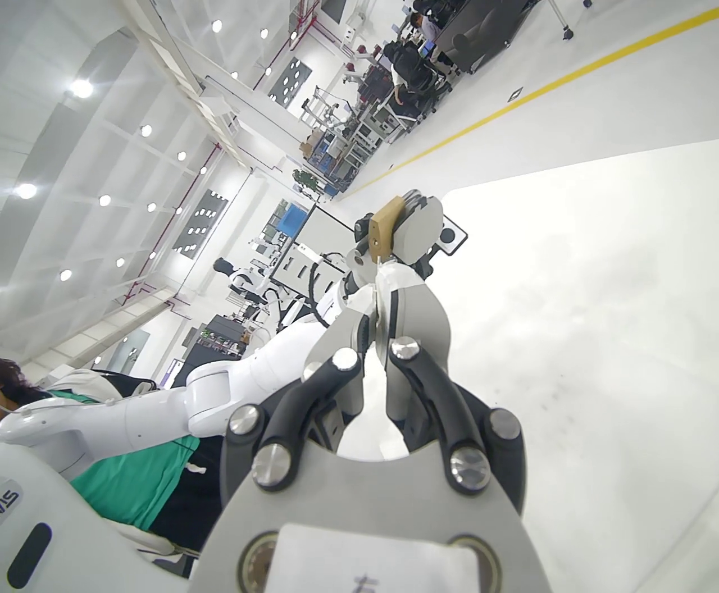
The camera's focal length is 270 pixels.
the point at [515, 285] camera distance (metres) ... 0.42
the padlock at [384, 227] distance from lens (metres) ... 0.20
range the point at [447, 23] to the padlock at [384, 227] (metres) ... 4.44
